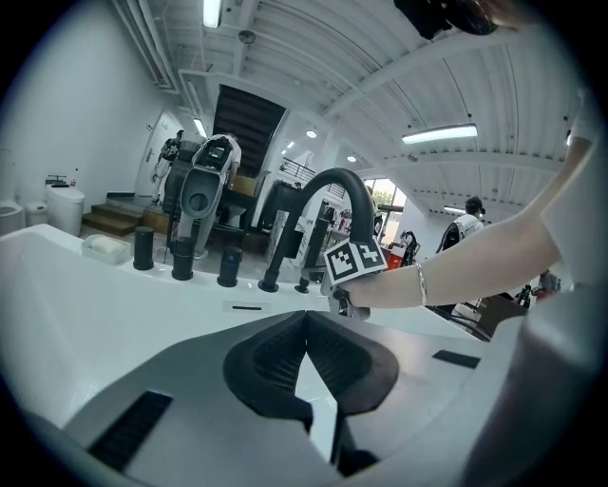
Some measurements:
> At which pixel can you see the spout, and how far away, in meters?
(334,177), 0.23 m
> How far into the scene is pixel (252,218), counting from the camera? (Unit: meters) Number only.
2.63
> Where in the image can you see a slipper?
no slipper in this image
> What's the camera depth reading for pixel (374,151)? (Unit: meters) Number only.
3.26
